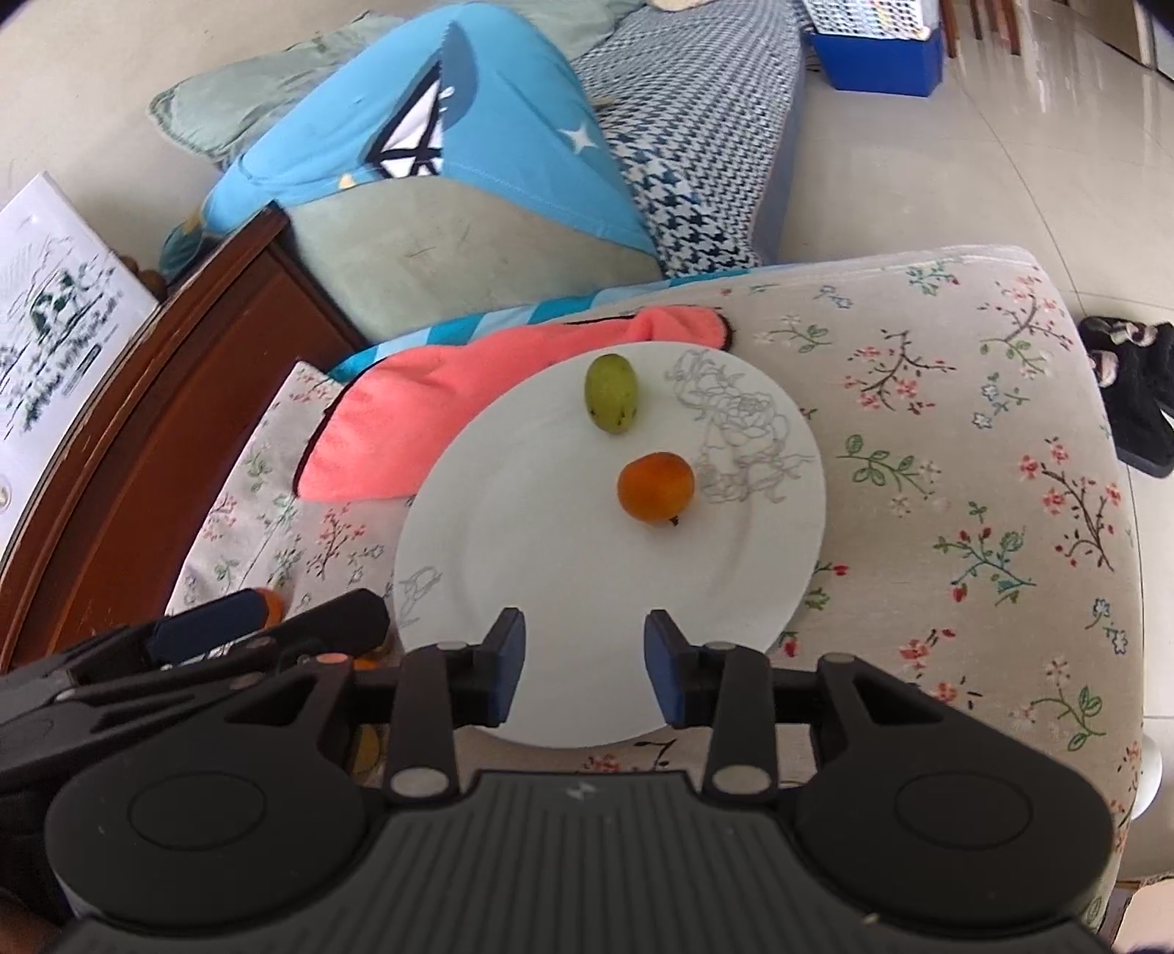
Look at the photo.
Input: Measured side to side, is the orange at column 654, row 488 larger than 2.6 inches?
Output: no
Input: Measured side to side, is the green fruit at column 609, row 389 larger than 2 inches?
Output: no
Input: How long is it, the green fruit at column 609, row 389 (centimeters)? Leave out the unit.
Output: 4
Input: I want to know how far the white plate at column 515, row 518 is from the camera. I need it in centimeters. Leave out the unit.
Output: 27
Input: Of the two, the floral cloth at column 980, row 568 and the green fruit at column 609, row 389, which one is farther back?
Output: green fruit
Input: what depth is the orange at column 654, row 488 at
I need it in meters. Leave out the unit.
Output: 0.22
